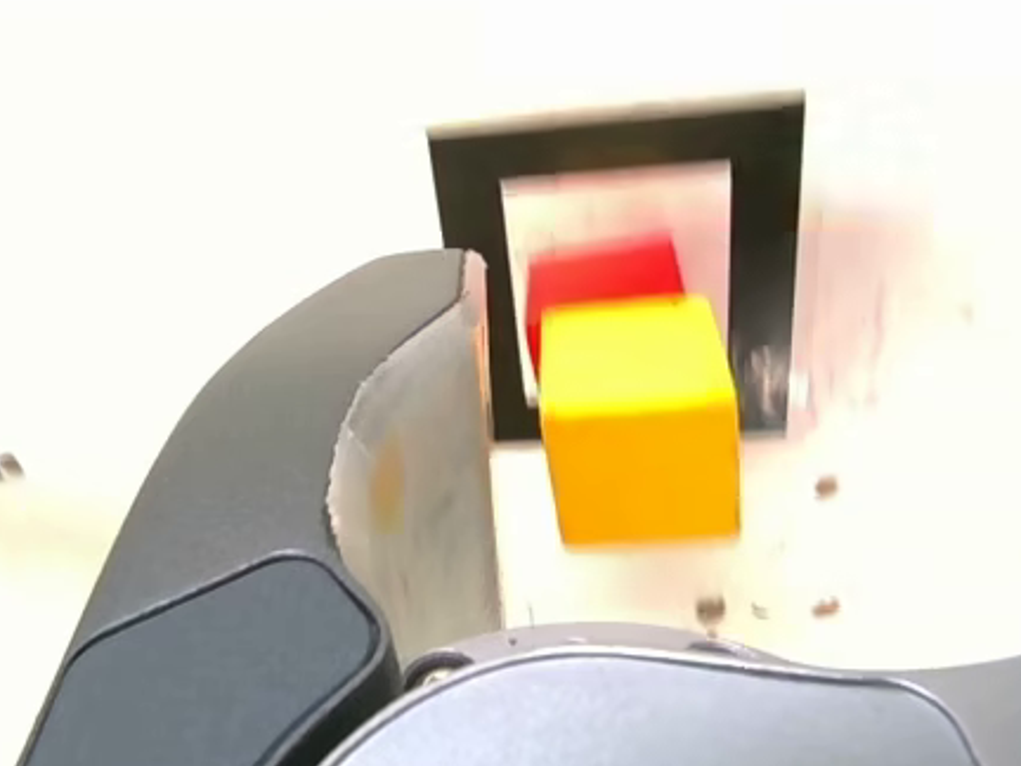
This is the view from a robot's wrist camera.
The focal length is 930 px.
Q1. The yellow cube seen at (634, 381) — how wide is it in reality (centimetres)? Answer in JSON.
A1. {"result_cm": 4}

